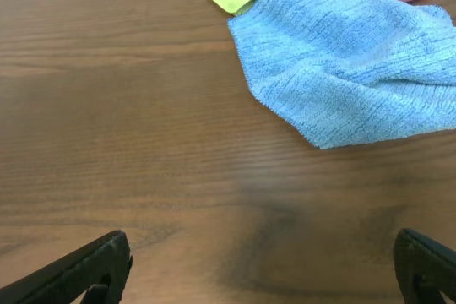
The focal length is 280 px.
### What distance along the pointing axis separates the jaws from the blue cloth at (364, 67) in metres?
0.153 m.

### What horizontal-and-vertical displacement aligns the gripper with the blue cloth in metres?
Right by 0.084 m, up by 0.041 m.

